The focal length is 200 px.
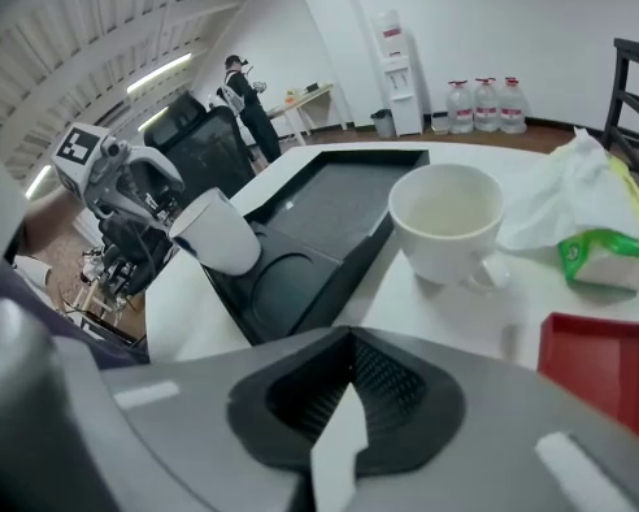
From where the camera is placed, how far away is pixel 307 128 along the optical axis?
3.50m

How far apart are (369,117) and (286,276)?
2.80 m

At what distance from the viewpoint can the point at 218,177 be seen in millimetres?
863

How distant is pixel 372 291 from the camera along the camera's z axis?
0.638ft

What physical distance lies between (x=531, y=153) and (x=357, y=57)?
2.57 metres

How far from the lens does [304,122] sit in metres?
3.44

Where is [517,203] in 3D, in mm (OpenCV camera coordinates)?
(201, -50, 135)

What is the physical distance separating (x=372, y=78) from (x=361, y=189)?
2.50 meters

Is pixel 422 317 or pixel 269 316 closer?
pixel 422 317

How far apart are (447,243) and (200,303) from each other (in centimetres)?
35.3

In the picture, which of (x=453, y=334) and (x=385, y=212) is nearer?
(x=453, y=334)

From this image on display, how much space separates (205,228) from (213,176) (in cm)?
83.6

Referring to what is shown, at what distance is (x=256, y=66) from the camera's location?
2.77 m

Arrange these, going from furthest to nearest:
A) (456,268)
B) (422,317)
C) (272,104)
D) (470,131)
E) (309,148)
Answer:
(272,104) > (470,131) > (309,148) > (422,317) > (456,268)

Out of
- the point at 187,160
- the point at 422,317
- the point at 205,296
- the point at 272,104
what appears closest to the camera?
the point at 422,317

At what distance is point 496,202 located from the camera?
9.8 centimetres

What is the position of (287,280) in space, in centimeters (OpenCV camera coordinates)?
(-3.6, 2.7, 22.6)

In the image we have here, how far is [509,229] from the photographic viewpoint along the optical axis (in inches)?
5.40

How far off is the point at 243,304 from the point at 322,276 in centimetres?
10.5

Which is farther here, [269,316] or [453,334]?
[269,316]

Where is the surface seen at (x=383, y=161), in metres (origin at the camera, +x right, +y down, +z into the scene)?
(0.104, -0.157, 0.291)

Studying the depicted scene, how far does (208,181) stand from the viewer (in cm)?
85.7

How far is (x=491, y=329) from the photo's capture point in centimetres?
11.5
